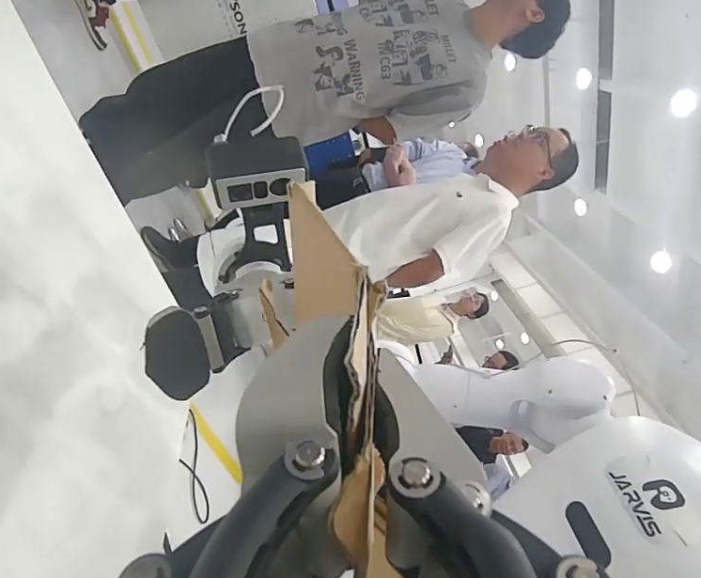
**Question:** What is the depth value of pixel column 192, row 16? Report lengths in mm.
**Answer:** Estimated at 2575 millimeters.

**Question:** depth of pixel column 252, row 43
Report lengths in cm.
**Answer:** That's 142.7 centimeters.

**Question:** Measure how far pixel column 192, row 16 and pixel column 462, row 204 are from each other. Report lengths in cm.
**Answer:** I get 208.9 centimeters.

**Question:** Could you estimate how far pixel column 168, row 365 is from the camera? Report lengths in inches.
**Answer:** Roughly 11.5 inches from the viewpoint.

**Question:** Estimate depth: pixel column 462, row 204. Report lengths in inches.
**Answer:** Close to 51.9 inches.

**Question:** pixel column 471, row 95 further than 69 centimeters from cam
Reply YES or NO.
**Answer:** YES

